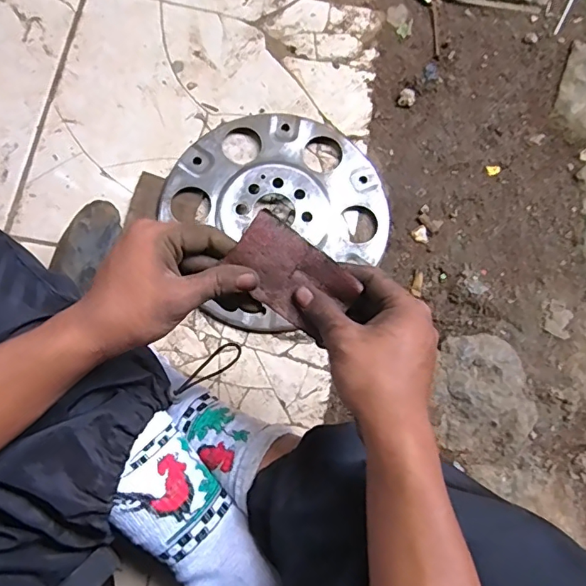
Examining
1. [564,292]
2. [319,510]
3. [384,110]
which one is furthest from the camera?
[384,110]

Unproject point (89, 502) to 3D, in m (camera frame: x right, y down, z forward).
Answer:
(-0.156, 0.161, 0.379)

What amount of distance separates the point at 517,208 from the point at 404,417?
0.40 meters

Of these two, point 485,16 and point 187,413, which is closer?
point 187,413

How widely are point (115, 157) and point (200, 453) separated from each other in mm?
375

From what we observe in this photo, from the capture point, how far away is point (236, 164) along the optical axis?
59.7 cm

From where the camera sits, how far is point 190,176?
0.59 m

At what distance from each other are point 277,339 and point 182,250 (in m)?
0.23

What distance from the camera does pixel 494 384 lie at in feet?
1.70

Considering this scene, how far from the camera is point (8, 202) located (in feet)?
1.93

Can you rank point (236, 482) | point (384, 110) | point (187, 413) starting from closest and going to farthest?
point (236, 482), point (187, 413), point (384, 110)

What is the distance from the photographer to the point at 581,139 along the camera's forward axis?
614 millimetres

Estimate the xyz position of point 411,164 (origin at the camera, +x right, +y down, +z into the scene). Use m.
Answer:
(0.147, -0.159, 0.611)

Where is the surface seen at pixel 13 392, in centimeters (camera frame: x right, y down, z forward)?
(-18.0, 6.4, 31.8)

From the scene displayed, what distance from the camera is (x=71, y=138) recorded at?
613 millimetres

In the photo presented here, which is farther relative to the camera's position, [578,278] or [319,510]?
[578,278]

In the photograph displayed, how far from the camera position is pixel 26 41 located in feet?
2.10

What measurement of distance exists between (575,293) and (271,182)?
375 millimetres

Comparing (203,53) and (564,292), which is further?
(203,53)

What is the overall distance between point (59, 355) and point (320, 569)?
23.4 cm

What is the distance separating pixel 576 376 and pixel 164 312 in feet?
1.49

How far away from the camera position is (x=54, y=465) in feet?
1.19

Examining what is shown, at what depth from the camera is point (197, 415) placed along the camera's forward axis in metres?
0.47
